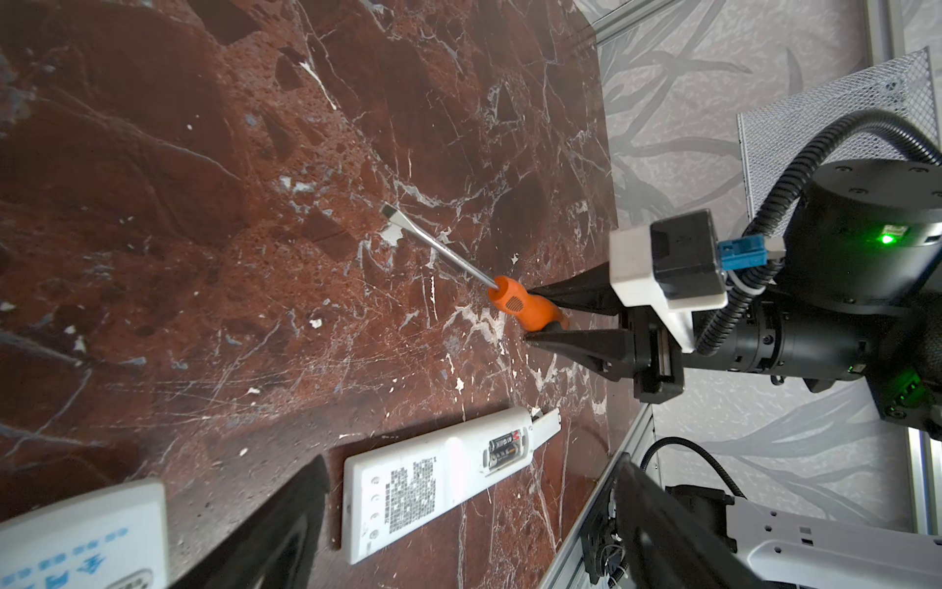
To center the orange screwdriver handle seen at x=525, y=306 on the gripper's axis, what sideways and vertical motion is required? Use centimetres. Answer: 4.3 to the right / 2.6 down
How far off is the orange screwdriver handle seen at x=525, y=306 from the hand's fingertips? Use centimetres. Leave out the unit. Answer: 15.5
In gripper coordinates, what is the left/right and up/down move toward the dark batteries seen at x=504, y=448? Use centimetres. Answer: 3.2 to the right / 14.6 down
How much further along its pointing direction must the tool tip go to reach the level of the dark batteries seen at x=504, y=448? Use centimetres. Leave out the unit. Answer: 13.3
